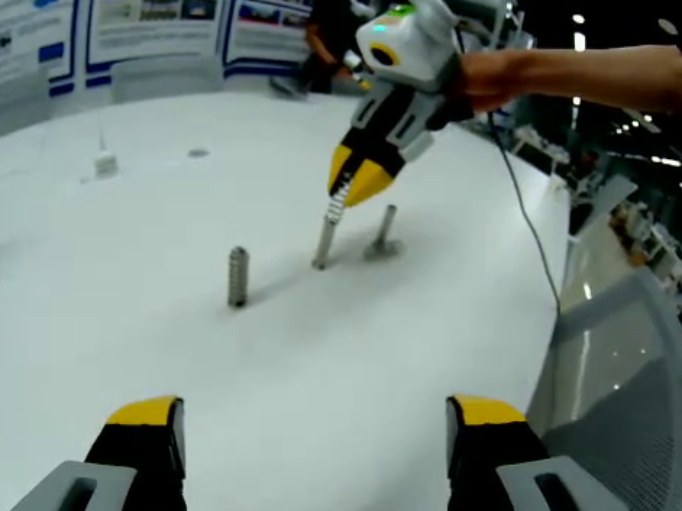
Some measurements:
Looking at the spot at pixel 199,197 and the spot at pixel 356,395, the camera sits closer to the spot at pixel 356,395.
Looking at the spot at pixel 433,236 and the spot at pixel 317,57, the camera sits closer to the spot at pixel 433,236.
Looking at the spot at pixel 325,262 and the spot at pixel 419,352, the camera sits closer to the spot at pixel 419,352.
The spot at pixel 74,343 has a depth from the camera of 168 mm.
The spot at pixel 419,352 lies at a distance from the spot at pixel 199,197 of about 324 mm.
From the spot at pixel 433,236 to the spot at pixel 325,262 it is 199 mm.
